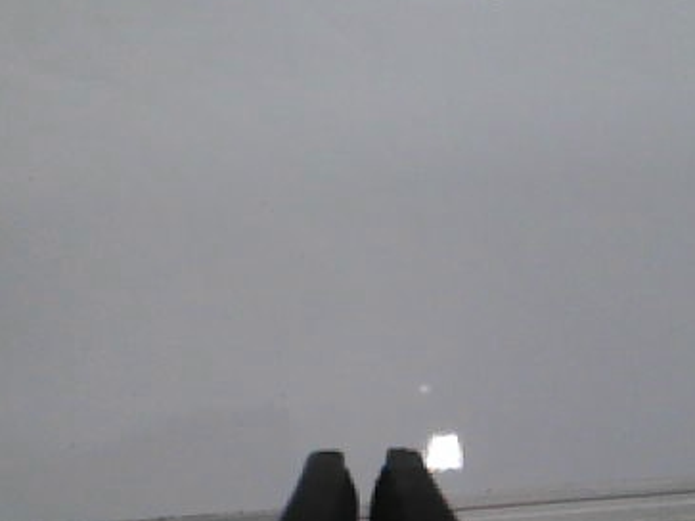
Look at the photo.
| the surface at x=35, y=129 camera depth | 208 mm |
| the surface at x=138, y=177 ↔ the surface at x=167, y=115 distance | 16 mm |
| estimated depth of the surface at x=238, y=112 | 215 mm |
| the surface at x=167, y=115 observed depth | 212 mm |
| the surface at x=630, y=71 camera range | 235 mm |
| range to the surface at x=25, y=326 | 196 mm |
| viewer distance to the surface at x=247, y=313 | 202 mm |
